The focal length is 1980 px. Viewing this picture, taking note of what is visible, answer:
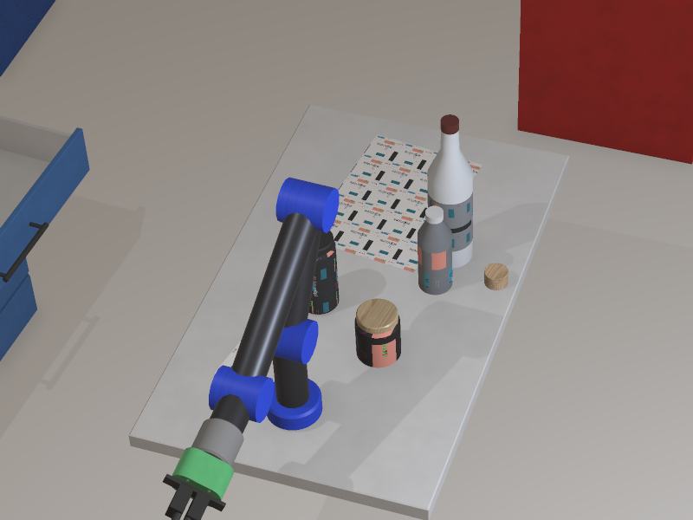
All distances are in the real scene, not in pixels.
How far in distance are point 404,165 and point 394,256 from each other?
0.230 metres

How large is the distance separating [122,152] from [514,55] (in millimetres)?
999

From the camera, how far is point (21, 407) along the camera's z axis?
13.597ft

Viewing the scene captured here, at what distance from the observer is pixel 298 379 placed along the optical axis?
10.116 feet

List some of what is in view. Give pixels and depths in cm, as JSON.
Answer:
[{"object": "jar", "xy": [378, 333], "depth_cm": 316.6}]

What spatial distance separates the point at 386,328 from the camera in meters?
3.163

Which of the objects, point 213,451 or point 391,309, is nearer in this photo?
point 213,451

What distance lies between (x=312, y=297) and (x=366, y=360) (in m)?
0.151

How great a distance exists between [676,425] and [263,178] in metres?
1.166

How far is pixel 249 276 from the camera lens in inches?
133.37

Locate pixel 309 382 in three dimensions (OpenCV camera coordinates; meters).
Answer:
(-0.059, 0.196, 3.165)

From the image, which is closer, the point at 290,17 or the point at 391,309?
the point at 391,309

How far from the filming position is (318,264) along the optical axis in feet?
10.586

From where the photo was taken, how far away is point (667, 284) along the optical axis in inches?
169.99

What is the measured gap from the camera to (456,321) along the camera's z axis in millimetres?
3293

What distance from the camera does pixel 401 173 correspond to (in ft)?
11.664

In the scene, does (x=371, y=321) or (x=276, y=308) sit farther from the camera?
(x=371, y=321)

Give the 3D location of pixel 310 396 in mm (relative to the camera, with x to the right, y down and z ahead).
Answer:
(-57, 217, 3144)
